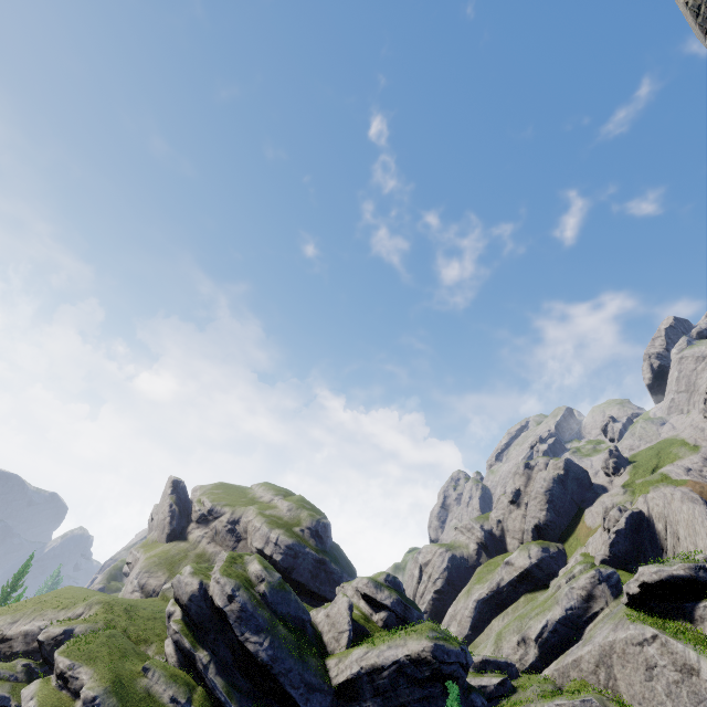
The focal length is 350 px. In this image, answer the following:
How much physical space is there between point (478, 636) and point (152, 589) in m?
49.8

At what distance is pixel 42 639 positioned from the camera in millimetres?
34438

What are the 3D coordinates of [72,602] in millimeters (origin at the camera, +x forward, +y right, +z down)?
(41188, -32757, 29024)

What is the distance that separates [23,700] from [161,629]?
40.3 ft

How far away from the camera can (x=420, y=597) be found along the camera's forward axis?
217 feet

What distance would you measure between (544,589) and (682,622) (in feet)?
109

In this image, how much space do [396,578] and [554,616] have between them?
18.5m

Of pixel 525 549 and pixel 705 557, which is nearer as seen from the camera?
pixel 705 557

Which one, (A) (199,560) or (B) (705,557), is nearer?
(B) (705,557)

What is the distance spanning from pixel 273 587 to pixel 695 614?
36.7 metres

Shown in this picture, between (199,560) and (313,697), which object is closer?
(313,697)

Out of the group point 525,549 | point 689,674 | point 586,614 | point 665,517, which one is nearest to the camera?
point 689,674

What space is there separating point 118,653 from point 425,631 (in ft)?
86.4

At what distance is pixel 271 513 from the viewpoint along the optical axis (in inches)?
2527

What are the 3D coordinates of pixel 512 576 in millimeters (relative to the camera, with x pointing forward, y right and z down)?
(59781, 26808, 37644)

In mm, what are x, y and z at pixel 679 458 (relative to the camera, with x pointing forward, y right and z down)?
(67938, 62736, 20275)

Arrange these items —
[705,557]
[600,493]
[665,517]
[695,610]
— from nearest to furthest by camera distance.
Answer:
[695,610], [705,557], [665,517], [600,493]

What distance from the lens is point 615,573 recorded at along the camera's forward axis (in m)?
44.8

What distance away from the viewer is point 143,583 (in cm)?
5206

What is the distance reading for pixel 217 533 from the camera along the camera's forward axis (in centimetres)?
6209

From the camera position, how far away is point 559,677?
3422 centimetres

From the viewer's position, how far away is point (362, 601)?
40.4m

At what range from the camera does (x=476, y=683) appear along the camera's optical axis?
108 feet
